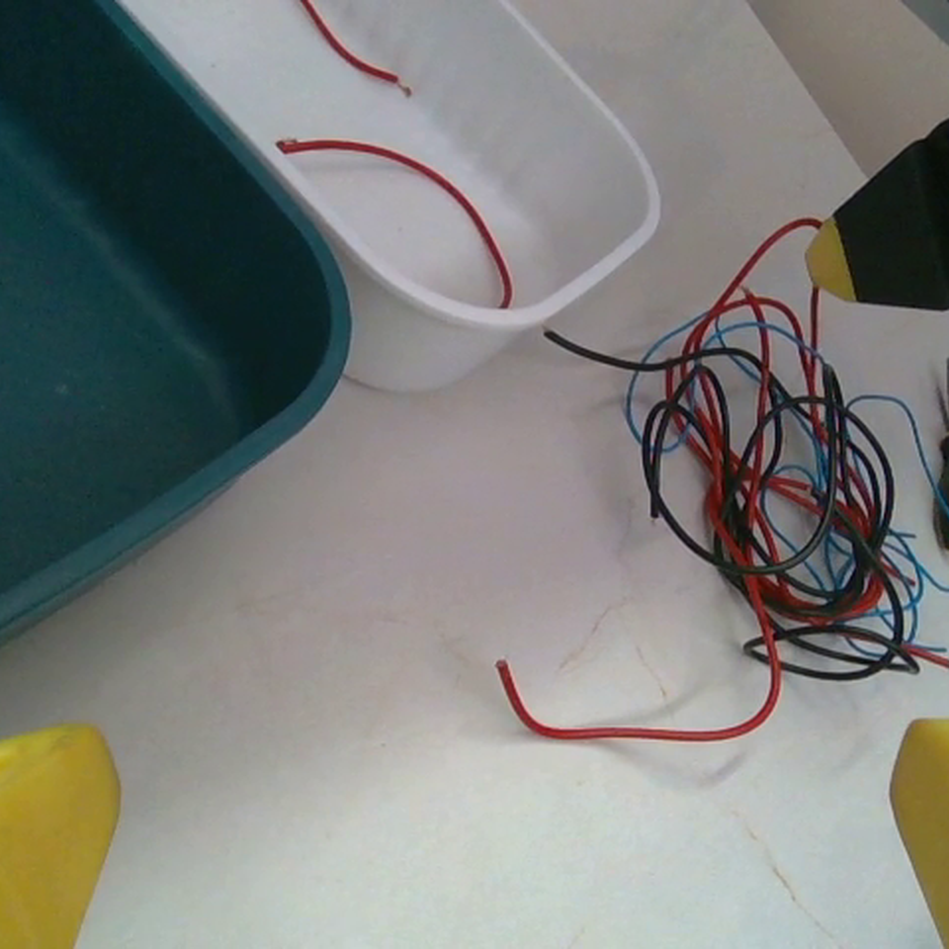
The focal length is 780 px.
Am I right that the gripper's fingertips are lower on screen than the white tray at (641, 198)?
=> Yes.
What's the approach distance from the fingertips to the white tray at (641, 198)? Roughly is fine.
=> The white tray at (641, 198): 0.26 metres.
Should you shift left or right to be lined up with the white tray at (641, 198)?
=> My answer: right.
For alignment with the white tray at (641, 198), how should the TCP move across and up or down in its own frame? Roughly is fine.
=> The gripper should go 0.06 metres right and 0.04 metres up.
